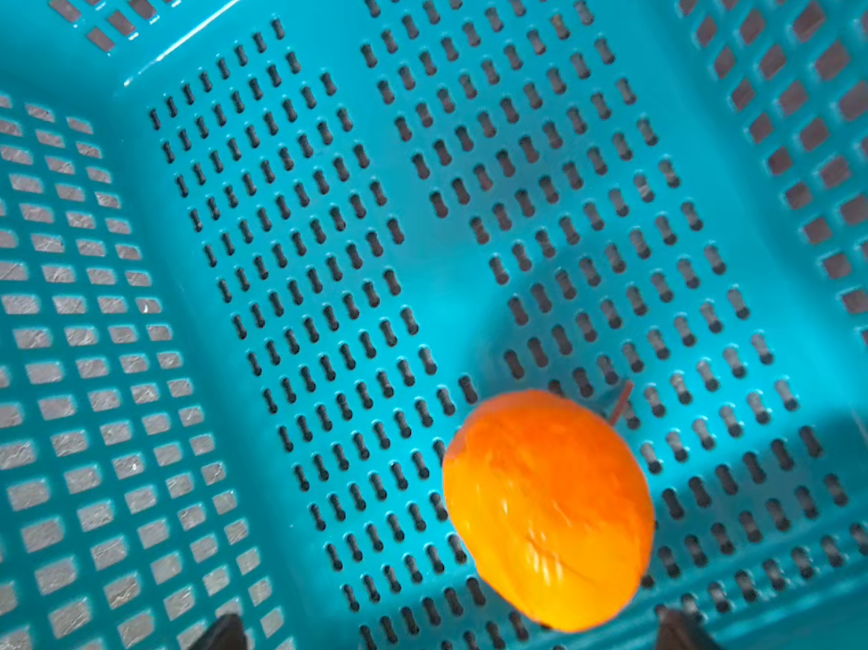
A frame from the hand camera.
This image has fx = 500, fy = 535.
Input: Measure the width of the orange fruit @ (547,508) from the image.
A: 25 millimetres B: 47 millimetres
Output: B: 47 millimetres
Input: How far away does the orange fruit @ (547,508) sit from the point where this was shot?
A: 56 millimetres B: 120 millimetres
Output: B: 120 millimetres
